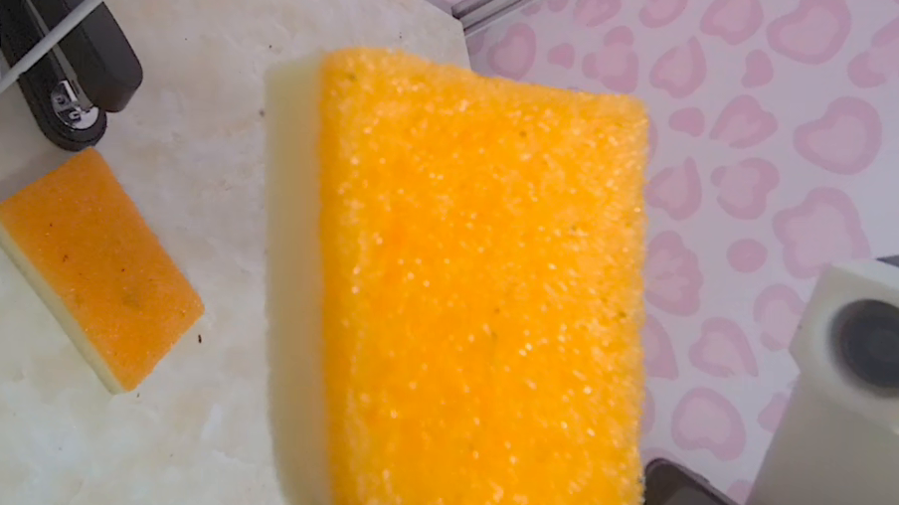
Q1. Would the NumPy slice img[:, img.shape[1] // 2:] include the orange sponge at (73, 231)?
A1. no

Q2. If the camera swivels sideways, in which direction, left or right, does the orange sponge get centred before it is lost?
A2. left

